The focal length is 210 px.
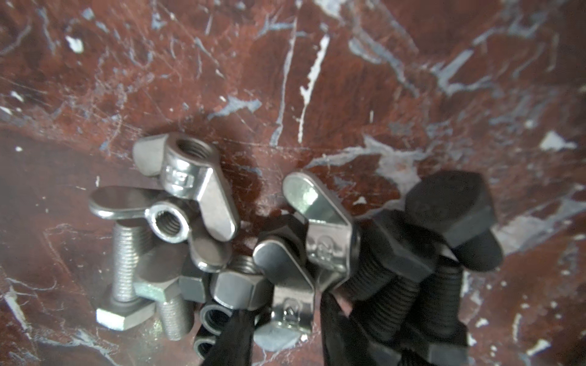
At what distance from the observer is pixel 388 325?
0.269ft

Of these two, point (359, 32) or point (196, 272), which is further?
point (196, 272)

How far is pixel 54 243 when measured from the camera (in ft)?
0.397

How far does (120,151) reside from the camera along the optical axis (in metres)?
0.092

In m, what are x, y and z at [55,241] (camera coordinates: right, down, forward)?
(-0.135, 0.032, 0.120)

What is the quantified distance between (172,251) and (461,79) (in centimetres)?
12.8

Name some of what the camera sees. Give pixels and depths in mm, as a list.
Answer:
- screws (131, 263): 95 mm

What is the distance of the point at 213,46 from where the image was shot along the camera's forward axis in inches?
2.83

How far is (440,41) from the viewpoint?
0.062 m

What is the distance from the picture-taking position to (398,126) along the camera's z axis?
0.071 m

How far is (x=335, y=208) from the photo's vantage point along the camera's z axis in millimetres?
71

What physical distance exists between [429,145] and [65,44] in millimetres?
141

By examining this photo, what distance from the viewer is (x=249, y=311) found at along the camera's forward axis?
0.084 meters

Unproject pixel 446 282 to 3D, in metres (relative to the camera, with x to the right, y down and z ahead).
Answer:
(0.058, 0.033, 0.074)

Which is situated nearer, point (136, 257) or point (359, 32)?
point (359, 32)

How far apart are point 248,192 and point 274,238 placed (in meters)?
0.022
